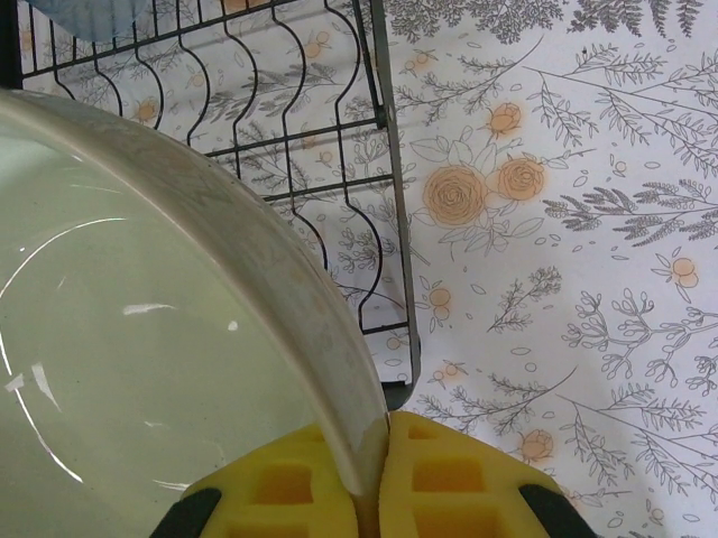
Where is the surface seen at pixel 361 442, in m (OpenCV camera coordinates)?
(0.000, 0.027, 0.067)

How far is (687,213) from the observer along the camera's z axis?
24.8 centimetres

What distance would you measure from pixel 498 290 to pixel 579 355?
60 millimetres

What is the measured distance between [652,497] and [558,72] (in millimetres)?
257

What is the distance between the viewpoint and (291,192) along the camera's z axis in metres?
0.304

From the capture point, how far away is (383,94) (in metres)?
0.289

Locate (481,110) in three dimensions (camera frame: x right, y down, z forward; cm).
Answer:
(7.5, -10.0, 27.5)

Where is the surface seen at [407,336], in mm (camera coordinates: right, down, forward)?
(30, 44, 285)

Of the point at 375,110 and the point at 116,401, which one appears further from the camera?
the point at 375,110

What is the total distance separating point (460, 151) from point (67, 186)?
223mm

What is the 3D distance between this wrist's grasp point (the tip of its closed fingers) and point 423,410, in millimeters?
200

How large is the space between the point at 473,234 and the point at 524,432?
0.125m

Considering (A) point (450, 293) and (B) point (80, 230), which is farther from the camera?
(A) point (450, 293)

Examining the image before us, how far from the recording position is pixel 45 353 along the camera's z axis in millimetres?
137

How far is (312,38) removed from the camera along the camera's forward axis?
302 mm

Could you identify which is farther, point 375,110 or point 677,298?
point 375,110

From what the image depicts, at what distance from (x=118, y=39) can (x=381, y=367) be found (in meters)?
0.311

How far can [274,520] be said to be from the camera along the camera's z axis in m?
0.058

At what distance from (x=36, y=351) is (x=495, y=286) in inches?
9.06

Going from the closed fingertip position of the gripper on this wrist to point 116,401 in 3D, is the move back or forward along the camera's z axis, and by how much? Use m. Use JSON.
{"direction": "forward", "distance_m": 0.046}

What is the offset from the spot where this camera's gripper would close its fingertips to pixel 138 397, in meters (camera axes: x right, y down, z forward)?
(-0.072, 0.005, 0.045)

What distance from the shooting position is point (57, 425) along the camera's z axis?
5.61 inches

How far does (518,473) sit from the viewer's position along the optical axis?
65mm

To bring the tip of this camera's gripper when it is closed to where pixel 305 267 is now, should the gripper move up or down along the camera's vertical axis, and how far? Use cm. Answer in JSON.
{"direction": "up", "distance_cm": 3.6}

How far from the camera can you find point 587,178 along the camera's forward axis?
26.0 centimetres
